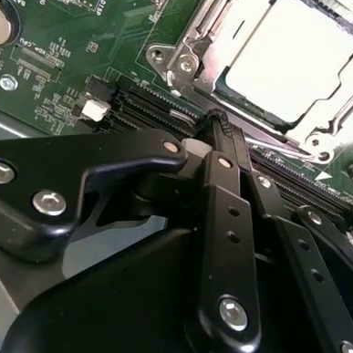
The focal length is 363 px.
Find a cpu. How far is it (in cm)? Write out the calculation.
Position in the image: (290, 55)
Edge pixels: (261, 108), (324, 15)
Size in the image = sqrt((324 - 261)^2 + (108 - 15)^2) = 112 px
True size ≈ 4.4 cm
Distance from the camera = focal length * true size / size in the image = 363 * 4.4 / 112 = 14.3 cm
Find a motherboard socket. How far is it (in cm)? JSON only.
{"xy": [181, 58], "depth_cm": 15.2}
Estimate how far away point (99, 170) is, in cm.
9.1
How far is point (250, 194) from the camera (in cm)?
11.9
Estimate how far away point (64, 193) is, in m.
0.078
